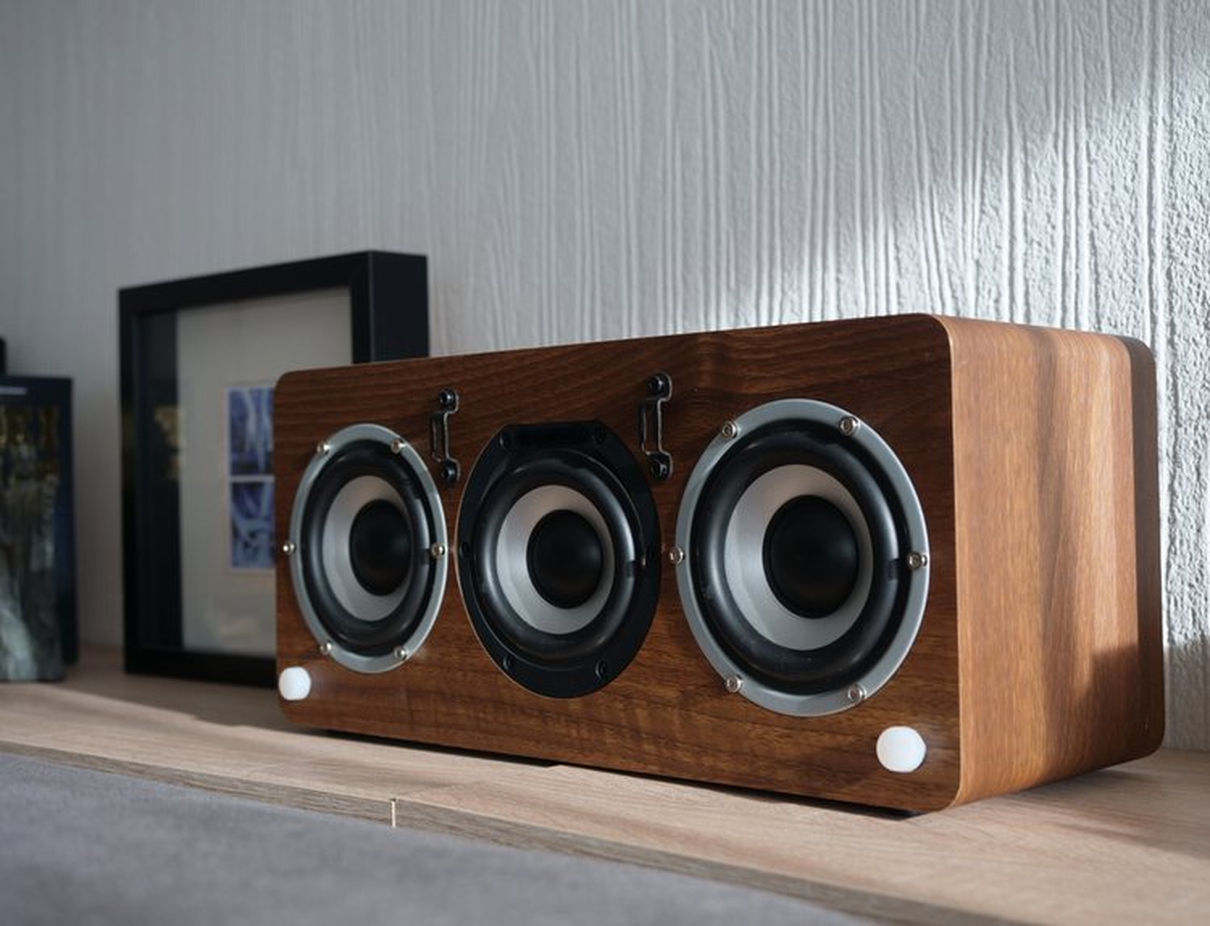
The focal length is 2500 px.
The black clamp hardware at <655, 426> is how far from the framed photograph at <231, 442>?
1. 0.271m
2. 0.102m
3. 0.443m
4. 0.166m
3.
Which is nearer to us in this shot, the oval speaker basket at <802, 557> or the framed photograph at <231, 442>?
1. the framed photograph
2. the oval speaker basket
2.
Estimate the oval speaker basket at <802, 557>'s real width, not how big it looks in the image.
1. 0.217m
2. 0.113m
2.
